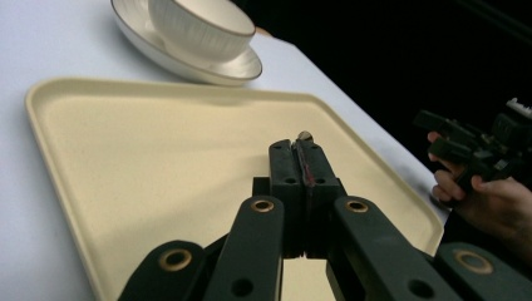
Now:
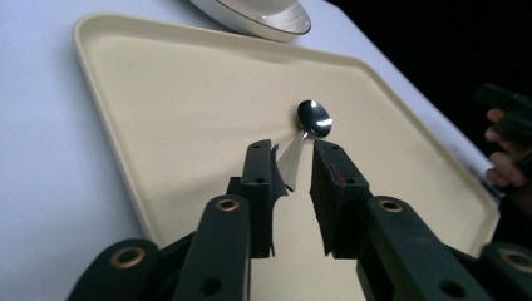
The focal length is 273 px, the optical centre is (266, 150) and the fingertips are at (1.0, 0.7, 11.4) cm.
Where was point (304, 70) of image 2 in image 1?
[258, 110]
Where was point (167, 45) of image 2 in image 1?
[122, 101]
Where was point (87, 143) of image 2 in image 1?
[37, 205]
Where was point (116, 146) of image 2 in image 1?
[65, 207]
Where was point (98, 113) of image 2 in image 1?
[49, 176]
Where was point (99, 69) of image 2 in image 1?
[52, 131]
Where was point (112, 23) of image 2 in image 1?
[66, 86]
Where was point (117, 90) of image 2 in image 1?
[70, 150]
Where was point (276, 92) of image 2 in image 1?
[231, 134]
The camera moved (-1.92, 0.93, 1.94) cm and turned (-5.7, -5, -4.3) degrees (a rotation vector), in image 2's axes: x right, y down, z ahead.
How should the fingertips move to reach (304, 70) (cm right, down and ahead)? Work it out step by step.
Match in image 1: (258, 110)
Lens distortion: small
Corrected for the turn = (258, 110) rotated by (5.7, 5, 4.3) degrees = (286, 82)
Parallax in x = 286 − 304 = -18 px
Pixels from centre = 286 − 266 = 20 px
Depth = (focal length × move right − pixels from centre × move ahead) / parallax = (273 × (-1.92) − 20 × 1.94) / (-18) = (-524.16 − 38.8) / (-18) = -562.96 / (-18) = 31.3 cm
Right of the camera = (x − centre x) × depth / focal length = (304 − 266) × 31.3 / 273 = 4.4 cm
Down from the camera = (y − centre y) × depth / focal length = (70 − 150) × 31.3 / 273 = -9.2 cm
Offset = (right, down, depth) − fingertips = (4.4, -9.2, 31.3) − (1.0, 0.7, 11.4) = (3.4, -9.9, 19.9) cm
Would closing now pinch that exact spot? no
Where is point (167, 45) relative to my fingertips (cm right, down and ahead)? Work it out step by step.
Match in image 1: (122, 101)
Lens distortion: small
Corrected for the turn = (122, 101) rotated by (5.7, 5, 4.3) degrees = (153, 65)
Parallax in y = 65 − 45 = 20 px
Pixels from centre = 65 − 150 = -85 px
Depth = (focal length × move down − pixels from centre × move ahead) / parallax = (273 × 0.93 − (-85) × 1.94) / 20 = (253.89 − (-164.9)) / 20 = 418.79 / 20 = 20.9 cm
Right of the camera = (x − centre x) × depth / focal length = (167 − 266) × 20.9 / 273 = -7.6 cm
Down from the camera = (y − centre y) × depth / focal length = (45 − 150) × 20.9 / 273 = -8.0 cm
Offset = (right, down, depth) − fingertips = (-7.6, -8.0, 20.9) − (1.0, 0.7, 11.4) = (-8.6, -8.7, 9.5) cm
Would closing now pinch that exact spot? no
